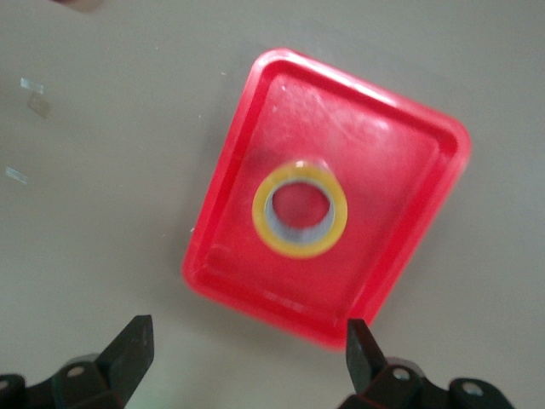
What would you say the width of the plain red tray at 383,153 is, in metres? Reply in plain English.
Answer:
The plain red tray at 383,153 has a width of 0.266 m.
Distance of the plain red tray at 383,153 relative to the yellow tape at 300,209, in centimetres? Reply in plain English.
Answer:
The estimated distance from the plain red tray at 383,153 to the yellow tape at 300,209 is 12.6 cm.
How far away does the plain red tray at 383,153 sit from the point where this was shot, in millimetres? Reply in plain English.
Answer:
The distance from the camera to the plain red tray at 383,153 is 404 mm.
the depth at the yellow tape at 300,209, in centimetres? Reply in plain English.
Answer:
In this image, the depth of the yellow tape at 300,209 is roughly 43.7 cm.
